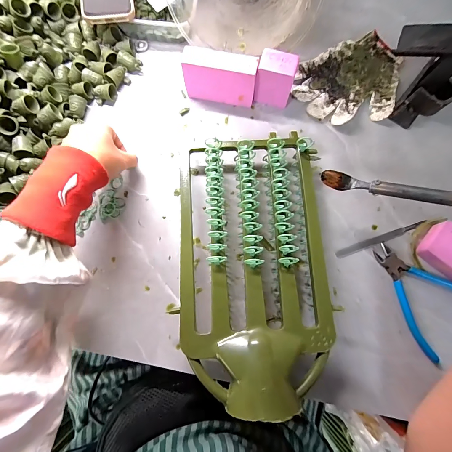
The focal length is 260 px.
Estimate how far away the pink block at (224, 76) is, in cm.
40.4
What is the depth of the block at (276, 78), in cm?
40.3
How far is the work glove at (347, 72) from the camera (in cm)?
43.4
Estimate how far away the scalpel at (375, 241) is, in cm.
37.4
